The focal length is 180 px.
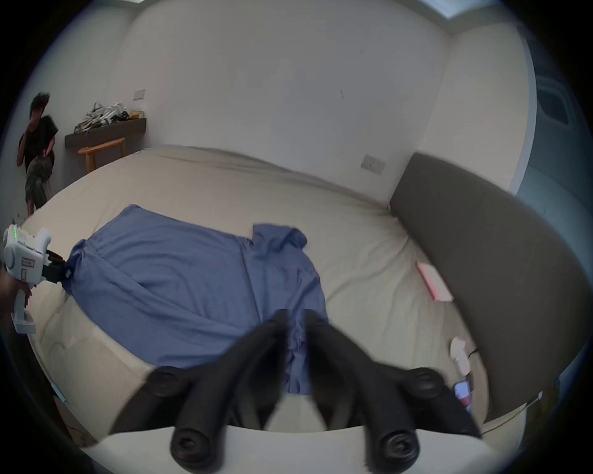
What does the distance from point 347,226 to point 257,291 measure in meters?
0.508

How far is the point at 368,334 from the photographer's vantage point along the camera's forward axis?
1.117ft

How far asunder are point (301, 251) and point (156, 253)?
0.398m

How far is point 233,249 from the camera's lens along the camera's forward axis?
43.9 centimetres

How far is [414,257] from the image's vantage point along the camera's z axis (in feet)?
2.303

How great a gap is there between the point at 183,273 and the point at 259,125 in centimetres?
111.8

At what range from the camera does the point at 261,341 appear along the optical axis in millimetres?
72

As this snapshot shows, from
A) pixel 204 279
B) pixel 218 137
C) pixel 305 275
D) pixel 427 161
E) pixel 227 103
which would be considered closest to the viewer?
pixel 204 279

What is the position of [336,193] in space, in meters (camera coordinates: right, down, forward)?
(0.252, -0.280, 1.068)

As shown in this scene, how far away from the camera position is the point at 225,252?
422 millimetres

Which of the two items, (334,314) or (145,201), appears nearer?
(334,314)

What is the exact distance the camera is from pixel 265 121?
40.57 inches

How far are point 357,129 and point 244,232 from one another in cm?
105.0

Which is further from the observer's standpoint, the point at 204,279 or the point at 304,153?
the point at 304,153

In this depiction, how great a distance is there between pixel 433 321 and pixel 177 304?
696 mm

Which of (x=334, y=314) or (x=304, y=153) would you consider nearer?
(x=334, y=314)

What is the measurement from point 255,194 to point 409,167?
3.564ft

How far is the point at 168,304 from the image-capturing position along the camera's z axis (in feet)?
0.867

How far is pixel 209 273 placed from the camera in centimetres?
35.8

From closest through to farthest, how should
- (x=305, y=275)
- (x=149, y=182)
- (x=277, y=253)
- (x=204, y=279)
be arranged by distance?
(x=204, y=279)
(x=305, y=275)
(x=277, y=253)
(x=149, y=182)

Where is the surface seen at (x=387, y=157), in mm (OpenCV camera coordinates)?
(663, -584, 1089)

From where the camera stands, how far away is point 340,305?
392 millimetres

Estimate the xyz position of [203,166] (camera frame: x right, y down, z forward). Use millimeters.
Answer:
(-528, -402, 855)
